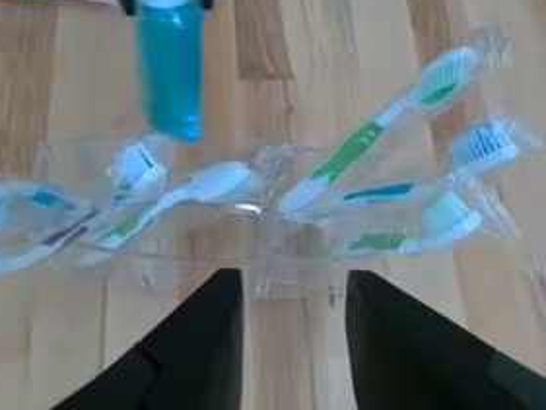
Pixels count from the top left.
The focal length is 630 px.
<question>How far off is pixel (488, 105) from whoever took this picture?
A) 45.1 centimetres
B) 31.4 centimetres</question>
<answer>A)</answer>
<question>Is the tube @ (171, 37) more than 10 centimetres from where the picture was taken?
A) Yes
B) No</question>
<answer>A)</answer>
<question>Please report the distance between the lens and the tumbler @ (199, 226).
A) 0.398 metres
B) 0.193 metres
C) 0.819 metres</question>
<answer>A)</answer>
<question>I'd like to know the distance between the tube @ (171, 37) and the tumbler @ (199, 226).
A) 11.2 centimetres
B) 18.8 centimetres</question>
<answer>B)</answer>
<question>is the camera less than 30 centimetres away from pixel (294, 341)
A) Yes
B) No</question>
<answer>B)</answer>
